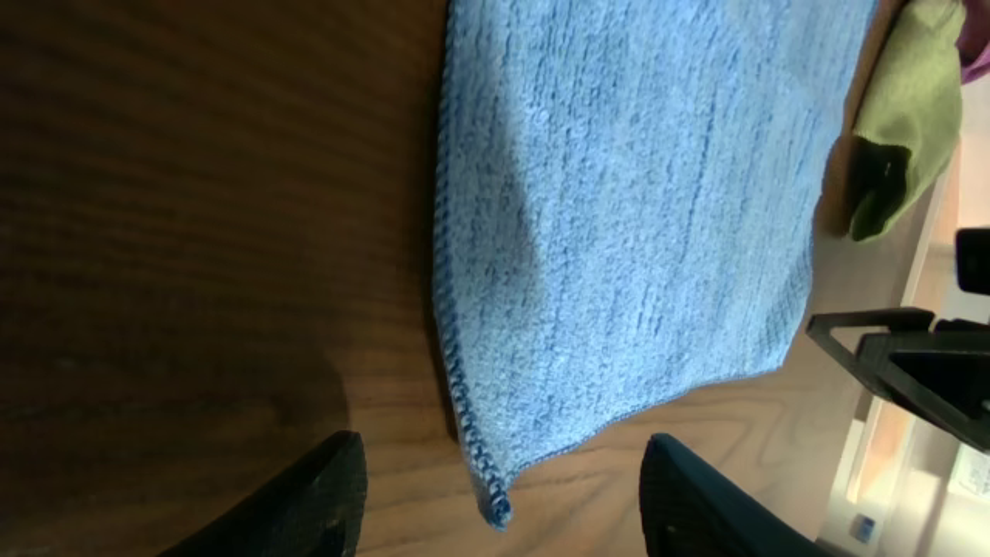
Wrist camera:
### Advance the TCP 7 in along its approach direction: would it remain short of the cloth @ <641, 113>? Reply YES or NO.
NO

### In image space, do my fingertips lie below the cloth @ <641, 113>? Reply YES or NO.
YES.

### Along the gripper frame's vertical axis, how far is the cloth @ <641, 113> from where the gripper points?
The up/down move of the end effector in its own frame that lines it up with the cloth @ <641, 113> is 0.050 m up.

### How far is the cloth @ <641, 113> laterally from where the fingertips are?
The off-center distance of the cloth @ <641, 113> from the gripper centerline is 0.044 m to the right.

